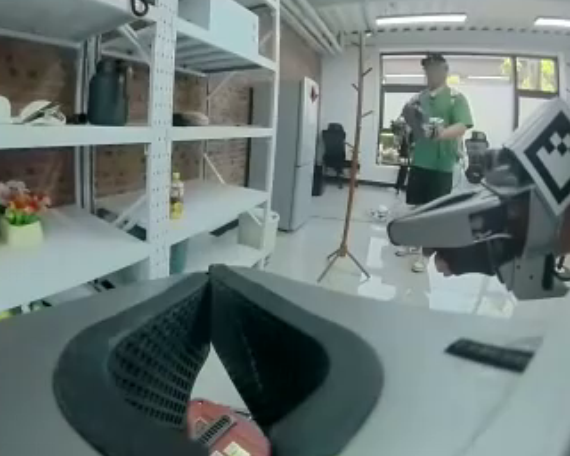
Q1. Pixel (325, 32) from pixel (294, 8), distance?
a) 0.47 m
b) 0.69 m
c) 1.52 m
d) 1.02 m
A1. d) 1.02 m

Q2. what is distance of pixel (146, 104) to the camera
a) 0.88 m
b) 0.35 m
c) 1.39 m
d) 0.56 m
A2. c) 1.39 m

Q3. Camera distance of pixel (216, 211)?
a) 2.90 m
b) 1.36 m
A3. b) 1.36 m

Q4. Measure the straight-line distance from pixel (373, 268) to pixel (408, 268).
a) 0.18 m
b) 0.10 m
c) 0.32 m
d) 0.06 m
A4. c) 0.32 m

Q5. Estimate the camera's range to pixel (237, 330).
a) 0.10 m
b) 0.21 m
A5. a) 0.10 m

